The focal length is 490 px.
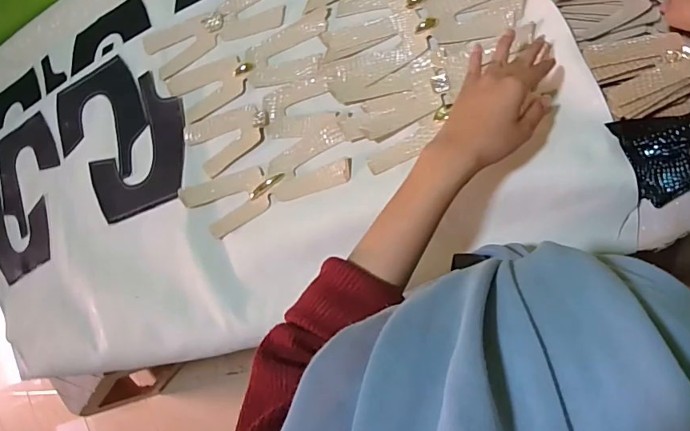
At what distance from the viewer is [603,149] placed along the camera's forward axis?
432mm

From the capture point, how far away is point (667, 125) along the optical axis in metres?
0.409

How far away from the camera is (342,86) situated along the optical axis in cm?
54.6

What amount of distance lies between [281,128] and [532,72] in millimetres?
294

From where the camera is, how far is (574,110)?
0.443m

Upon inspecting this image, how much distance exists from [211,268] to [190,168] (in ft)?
0.415

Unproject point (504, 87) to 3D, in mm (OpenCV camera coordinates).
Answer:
(131, -107, 387)

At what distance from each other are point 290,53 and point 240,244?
232mm

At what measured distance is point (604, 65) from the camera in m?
0.436

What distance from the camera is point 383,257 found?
382mm

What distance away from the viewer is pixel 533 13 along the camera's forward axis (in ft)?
1.566

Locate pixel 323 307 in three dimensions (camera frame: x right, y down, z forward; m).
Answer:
(-0.017, 0.067, 0.359)

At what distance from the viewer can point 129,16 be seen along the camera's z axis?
2.129 ft

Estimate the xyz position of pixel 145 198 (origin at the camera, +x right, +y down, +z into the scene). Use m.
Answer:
(-0.272, -0.017, 0.628)

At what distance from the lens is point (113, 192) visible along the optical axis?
643mm

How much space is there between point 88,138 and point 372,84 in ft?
1.452
